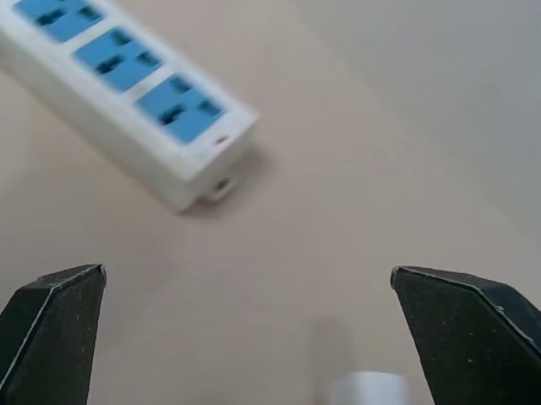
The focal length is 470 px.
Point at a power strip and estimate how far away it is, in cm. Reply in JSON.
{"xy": [132, 94], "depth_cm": 22.9}
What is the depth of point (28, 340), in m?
0.065
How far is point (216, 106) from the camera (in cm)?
24.1
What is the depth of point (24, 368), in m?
0.063
